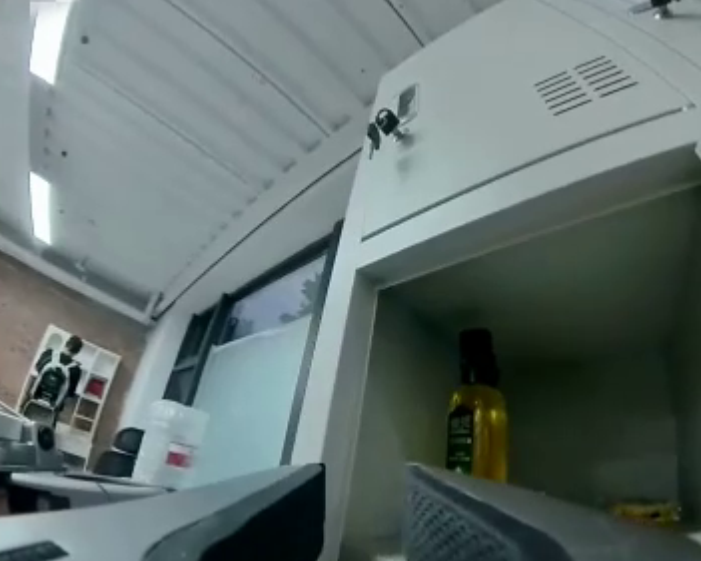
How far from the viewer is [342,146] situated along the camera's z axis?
172.0 cm

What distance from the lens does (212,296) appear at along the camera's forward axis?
3.321m

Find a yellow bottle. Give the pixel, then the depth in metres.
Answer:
(474, 406), 0.244 metres

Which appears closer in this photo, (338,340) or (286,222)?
(338,340)

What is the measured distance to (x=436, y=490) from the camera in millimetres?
82

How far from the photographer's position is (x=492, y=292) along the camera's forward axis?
0.274 metres

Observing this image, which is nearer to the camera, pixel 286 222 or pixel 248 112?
pixel 248 112

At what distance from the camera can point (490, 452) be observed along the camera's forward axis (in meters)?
0.217

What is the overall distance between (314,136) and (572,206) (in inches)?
76.07

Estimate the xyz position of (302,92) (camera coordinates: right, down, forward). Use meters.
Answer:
(-0.275, -1.087, 1.611)

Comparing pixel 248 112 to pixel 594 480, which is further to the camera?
pixel 248 112

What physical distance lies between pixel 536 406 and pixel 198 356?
118.97 inches

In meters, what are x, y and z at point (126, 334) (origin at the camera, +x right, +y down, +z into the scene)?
(-3.304, 0.723, 3.810)

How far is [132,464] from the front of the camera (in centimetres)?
147.2

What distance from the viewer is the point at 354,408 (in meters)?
0.197

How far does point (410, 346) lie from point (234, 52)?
1875mm

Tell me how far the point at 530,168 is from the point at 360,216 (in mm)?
158

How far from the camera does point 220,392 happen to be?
2213 millimetres
